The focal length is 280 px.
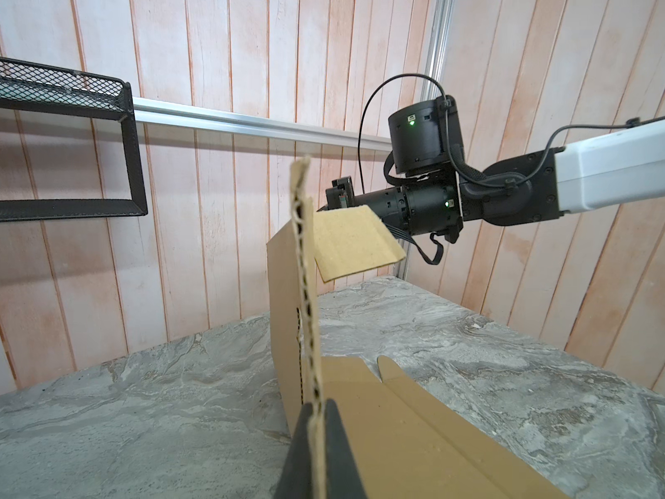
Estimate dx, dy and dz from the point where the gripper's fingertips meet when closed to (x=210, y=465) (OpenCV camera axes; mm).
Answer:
(-138, 184, 222)

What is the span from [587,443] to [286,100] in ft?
2.360

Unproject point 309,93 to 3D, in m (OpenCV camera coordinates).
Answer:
(-0.051, -0.308, 0.600)

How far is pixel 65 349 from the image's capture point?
0.413m

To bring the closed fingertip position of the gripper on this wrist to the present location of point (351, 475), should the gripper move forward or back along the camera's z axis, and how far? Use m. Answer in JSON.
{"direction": "back", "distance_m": 0.029}

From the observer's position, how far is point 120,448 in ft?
1.046

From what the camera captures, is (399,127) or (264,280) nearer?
(399,127)

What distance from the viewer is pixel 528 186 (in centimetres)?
25.4

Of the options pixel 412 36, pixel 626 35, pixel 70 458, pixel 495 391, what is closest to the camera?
pixel 70 458

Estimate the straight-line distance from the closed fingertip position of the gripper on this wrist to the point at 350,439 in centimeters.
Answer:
26.6

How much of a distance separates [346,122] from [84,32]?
0.485 m

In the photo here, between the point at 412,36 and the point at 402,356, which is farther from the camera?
the point at 412,36

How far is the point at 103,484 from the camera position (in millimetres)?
283

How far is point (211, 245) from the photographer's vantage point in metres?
0.535

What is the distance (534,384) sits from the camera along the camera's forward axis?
506mm

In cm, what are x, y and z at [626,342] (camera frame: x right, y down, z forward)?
(60.1, 17.8, 60.1)

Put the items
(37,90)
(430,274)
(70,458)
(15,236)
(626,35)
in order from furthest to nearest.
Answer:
(430,274) → (626,35) → (15,236) → (70,458) → (37,90)

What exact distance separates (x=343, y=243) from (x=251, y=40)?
0.482 metres

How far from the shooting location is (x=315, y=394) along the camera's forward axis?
82 millimetres

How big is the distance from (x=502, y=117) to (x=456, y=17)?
0.948 feet

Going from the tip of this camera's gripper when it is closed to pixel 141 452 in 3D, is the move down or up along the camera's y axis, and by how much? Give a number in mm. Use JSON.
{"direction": "down", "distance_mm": 175}

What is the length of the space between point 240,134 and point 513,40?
676 mm

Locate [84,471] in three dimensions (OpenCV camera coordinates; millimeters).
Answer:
(-279, 233, 292)

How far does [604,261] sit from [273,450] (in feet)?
2.391

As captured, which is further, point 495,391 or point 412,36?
point 412,36

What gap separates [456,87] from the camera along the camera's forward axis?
2.593ft

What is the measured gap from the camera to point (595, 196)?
0.244 metres
